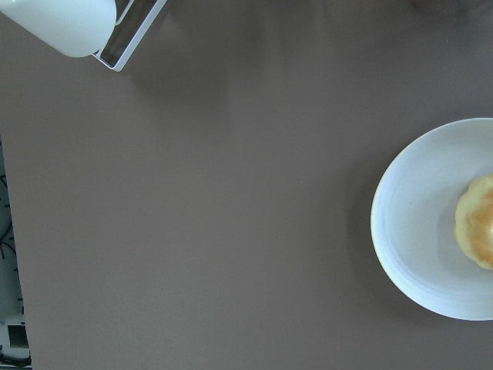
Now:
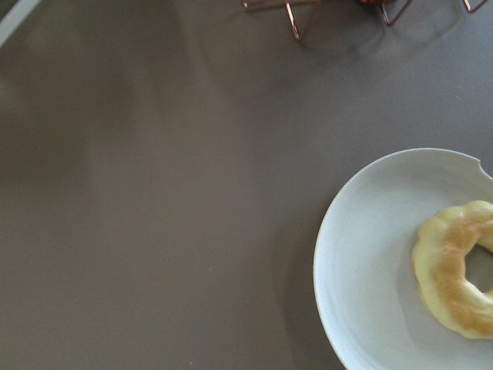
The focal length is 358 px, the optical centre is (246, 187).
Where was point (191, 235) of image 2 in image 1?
[322, 168]
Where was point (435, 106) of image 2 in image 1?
out of view
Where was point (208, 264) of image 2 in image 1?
[329, 186]
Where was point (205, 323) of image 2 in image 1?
[323, 218]
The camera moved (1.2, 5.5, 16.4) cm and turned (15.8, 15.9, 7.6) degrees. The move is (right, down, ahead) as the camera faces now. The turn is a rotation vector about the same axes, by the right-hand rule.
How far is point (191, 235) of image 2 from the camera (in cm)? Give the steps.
Same point in image 1: (322, 168)
Lens distortion: small
Corrected for the turn = (322, 168) rotated by (-15.8, -15.9, -7.6) degrees = (225, 264)
Disparity in x = 225 − 191 = 34 px
Pixels from centre = 225 − 246 = -21 px
Depth = (focal length × move right − pixels from centre × move ahead) ÷ disparity = (358 × 1.2 − (-21) × 16.4) ÷ 34 = (429.6 − (-344.4)) ÷ 34 = 774 ÷ 34 = 22.8 cm
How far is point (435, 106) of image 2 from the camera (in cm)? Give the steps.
Same point in image 1: out of view, so can't triangulate
Estimated depth ≈ 28.2 cm
